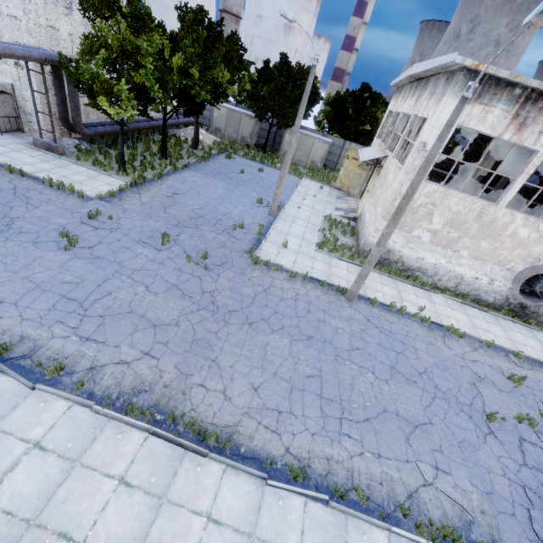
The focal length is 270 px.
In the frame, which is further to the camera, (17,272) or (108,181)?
(108,181)

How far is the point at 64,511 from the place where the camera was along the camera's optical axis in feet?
16.9

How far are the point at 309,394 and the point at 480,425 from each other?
243 inches

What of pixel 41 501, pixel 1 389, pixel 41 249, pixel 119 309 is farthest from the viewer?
pixel 41 249

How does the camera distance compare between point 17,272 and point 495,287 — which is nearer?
point 17,272

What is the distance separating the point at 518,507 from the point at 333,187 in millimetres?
26192

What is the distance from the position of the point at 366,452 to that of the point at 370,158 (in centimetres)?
1853

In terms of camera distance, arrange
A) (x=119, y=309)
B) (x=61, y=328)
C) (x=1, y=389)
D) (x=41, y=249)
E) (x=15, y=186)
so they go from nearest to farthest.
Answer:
(x=1, y=389) → (x=61, y=328) → (x=119, y=309) → (x=41, y=249) → (x=15, y=186)

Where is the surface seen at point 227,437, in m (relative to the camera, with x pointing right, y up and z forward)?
(-1.06, -4.04, 6.62)

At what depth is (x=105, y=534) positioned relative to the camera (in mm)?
5055

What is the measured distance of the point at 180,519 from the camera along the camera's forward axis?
5484 millimetres

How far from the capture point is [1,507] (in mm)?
4984

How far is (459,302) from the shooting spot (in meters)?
15.9

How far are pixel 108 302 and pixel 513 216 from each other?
18.6 metres

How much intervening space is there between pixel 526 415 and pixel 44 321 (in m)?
16.3

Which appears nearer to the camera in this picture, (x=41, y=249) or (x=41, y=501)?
(x=41, y=501)

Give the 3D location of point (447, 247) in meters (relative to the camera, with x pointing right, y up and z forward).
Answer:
(9.78, 1.34, 15.08)

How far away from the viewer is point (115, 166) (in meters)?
18.4

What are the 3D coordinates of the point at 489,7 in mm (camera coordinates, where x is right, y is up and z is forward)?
(54256, 65890, 67688)

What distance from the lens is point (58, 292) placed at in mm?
9086

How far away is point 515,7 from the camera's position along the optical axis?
216 ft

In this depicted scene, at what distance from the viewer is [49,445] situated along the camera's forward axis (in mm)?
5875

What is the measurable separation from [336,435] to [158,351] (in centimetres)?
578
